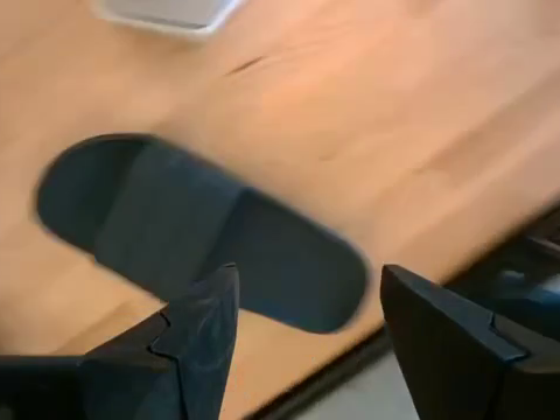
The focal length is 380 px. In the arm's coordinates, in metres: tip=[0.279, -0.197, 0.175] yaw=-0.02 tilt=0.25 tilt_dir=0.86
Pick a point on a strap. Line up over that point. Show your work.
Strap: at (175, 202)
Spot straight below the gripper: (243, 204)
Error right in the image ≈ -0.047 m
Error up in the image ≈ 0.004 m
Image right, in the arm's axes = (cos(yaw), sin(yaw)) = (cos(-0.02), sin(-0.02)) = (1.000, -0.020)
Image up, in the arm's axes = (-sin(yaw), cos(yaw)) = (0.020, 1.000)
Move = error right × image right + error up × image up = -0.047 × (1.000, -0.020) + 0.004 × (0.020, 1.000) = (-0.047, 0.005) m
Target = tip + move = (0.279, -0.197) + (-0.047, 0.005) = (0.232, -0.192) m
Length of the move = √((-0.047)² + 0.005²) = 0.047 m
Already lined up (within 0.02 m)? 0.047 ≥ 0.02, so no
